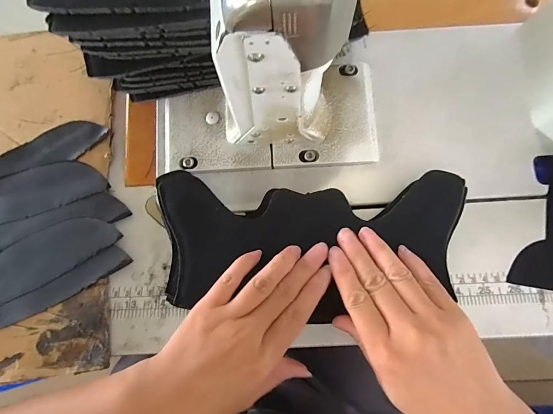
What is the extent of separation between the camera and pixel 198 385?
0.202 metres

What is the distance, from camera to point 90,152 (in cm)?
31.4

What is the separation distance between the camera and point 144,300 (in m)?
0.278

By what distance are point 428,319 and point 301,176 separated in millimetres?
160

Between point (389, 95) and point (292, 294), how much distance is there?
8.49 inches

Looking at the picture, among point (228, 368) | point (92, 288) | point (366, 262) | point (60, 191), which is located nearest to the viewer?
point (228, 368)

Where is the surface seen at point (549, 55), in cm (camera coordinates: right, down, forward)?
(22.7, -12.6, 25.8)

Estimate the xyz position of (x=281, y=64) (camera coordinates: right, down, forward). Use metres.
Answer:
(0.003, -0.079, 0.175)

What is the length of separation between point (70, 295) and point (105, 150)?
0.456ft

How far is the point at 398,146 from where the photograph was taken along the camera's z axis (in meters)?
0.301

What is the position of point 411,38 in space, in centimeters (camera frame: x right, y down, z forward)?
(13.6, -16.9, 31.4)

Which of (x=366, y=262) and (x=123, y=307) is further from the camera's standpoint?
(x=123, y=307)

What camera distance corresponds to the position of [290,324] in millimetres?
225

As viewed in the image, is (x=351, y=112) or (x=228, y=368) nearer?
(x=228, y=368)

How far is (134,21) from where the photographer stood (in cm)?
21.3

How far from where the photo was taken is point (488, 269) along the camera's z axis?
0.273m

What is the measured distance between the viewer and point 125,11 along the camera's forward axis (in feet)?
0.699

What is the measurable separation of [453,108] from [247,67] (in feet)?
0.766

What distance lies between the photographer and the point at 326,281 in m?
0.241

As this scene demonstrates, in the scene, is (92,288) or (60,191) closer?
(92,288)

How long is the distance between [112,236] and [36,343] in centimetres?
10.1

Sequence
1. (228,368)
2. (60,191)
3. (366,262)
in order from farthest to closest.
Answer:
(60,191)
(366,262)
(228,368)

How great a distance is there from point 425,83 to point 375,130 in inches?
2.91
